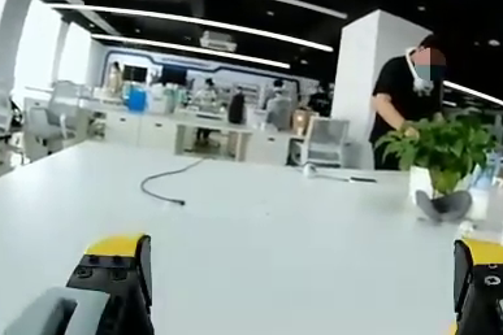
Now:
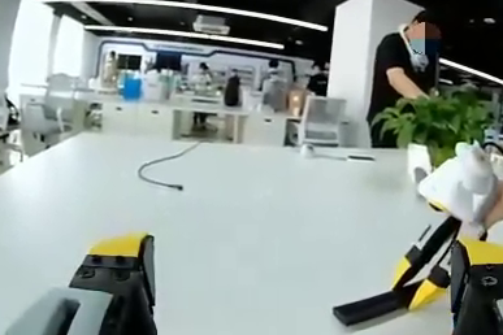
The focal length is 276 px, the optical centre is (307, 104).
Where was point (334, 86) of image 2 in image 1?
[338, 107]
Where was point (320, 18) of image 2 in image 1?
[326, 39]
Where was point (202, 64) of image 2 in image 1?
[207, 79]
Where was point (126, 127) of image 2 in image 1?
[129, 139]
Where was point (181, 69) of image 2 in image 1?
[186, 84]
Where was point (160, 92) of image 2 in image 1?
[165, 106]
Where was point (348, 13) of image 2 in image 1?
[354, 34]
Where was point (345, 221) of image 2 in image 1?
[345, 241]
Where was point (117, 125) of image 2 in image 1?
[120, 135]
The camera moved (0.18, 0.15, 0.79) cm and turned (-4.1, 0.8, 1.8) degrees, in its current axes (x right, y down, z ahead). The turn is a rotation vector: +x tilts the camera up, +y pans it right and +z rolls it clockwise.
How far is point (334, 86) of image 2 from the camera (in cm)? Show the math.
In image 1: (338, 107)
Lens distortion: small
With the camera's turn undone = (338, 107) rotated by (4.1, -0.8, -1.8) degrees = (334, 86)
Shift in x = 334 - 334 = 0 px, too small to triangulate
Depth: about 386.0 cm
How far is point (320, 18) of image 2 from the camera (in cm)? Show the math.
In image 1: (326, 39)
Lens distortion: small
With the camera's turn undone = (326, 39) rotated by (4.1, -0.8, -1.8) degrees = (320, 17)
Shift in y = 17 - 18 = -1 px, too small to triangulate
Depth: about 482.7 cm
